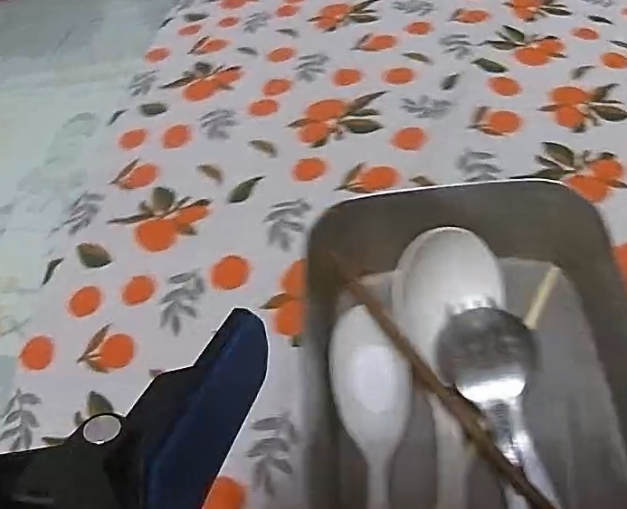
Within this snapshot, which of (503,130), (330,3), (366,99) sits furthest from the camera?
(330,3)

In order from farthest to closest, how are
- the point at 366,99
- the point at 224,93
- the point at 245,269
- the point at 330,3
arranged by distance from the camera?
the point at 330,3, the point at 224,93, the point at 366,99, the point at 245,269

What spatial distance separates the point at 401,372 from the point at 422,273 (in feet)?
0.139

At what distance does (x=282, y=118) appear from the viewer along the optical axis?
36.2 centimetres

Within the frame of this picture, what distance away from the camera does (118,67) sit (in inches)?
17.73

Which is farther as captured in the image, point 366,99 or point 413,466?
point 366,99

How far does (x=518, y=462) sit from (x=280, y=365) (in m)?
0.112

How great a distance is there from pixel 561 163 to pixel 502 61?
108 millimetres

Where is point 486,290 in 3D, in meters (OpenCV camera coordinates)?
(0.075, 0.017, 0.238)

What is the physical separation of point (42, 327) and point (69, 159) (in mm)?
145

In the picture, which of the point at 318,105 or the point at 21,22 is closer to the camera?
the point at 318,105

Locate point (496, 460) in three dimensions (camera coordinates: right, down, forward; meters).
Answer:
(0.064, 0.080, 0.194)

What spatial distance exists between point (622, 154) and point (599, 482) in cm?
19.8

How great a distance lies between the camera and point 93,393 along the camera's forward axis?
0.261 m

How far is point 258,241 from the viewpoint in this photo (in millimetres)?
300

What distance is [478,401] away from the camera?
7.87 inches

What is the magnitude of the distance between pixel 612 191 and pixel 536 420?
0.473ft

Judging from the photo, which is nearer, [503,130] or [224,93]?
[503,130]

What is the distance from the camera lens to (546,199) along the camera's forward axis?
22.2cm

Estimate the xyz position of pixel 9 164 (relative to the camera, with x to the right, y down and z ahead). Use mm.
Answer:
(-251, -58, 400)

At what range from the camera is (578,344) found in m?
0.226

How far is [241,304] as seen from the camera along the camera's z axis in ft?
0.912

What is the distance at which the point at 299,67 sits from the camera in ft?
1.305
